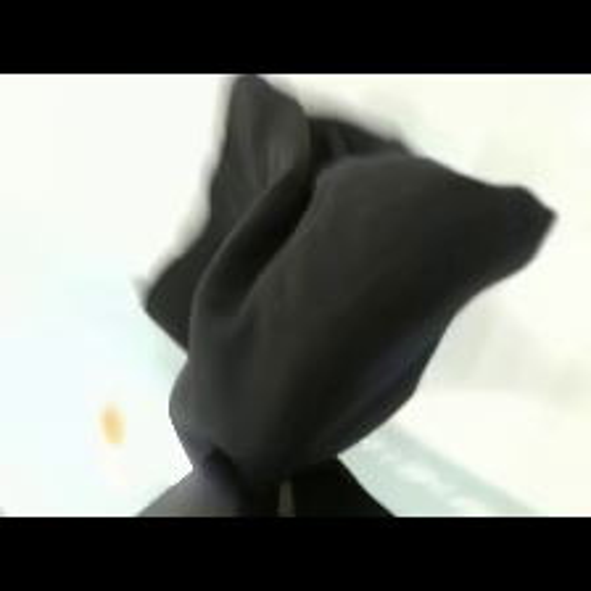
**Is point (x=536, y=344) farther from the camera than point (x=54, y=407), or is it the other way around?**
point (x=54, y=407)

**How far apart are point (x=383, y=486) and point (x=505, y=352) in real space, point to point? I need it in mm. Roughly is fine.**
110

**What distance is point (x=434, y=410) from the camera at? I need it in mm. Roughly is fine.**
347

